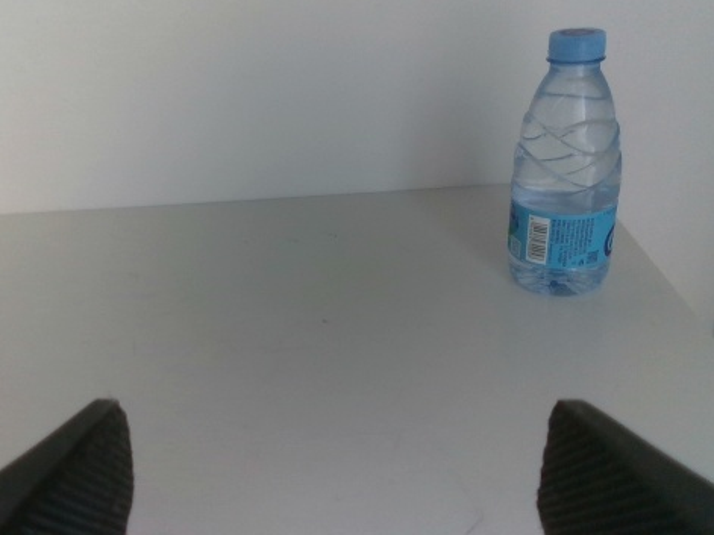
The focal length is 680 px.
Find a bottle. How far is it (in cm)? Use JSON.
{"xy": [567, 149], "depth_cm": 40.4}
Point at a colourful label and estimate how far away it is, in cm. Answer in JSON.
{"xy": [561, 241], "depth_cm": 42.1}
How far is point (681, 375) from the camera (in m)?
0.377
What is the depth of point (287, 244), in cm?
56.4
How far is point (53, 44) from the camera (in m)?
0.584
